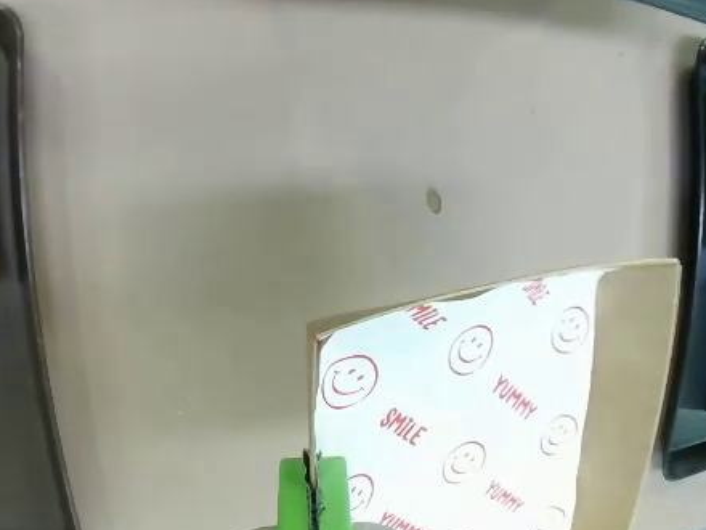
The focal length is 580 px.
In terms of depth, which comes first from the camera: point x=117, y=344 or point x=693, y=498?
Point x=117, y=344

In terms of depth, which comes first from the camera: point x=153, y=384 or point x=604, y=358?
Point x=604, y=358

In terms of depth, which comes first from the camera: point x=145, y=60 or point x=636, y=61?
Point x=145, y=60

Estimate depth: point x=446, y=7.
36.3 cm

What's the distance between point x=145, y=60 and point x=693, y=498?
63.8 cm

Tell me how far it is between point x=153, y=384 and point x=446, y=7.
31.7 cm

